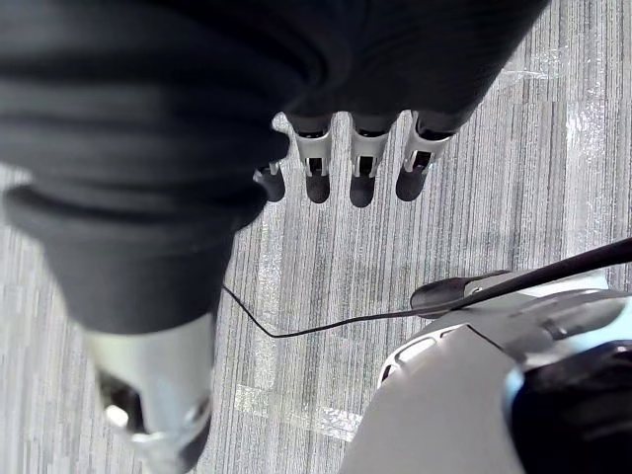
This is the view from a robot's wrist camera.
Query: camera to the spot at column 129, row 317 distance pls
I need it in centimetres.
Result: Roughly 6.1 centimetres.
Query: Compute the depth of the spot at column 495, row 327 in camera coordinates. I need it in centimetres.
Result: Roughly 11.2 centimetres.
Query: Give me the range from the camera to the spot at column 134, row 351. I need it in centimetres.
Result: Roughly 6.5 centimetres.
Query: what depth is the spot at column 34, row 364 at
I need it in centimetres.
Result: Roughly 109.5 centimetres.
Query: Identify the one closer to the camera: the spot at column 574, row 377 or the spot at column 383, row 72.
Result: The spot at column 383, row 72.
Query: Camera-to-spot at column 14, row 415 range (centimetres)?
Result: Roughly 114.3 centimetres.
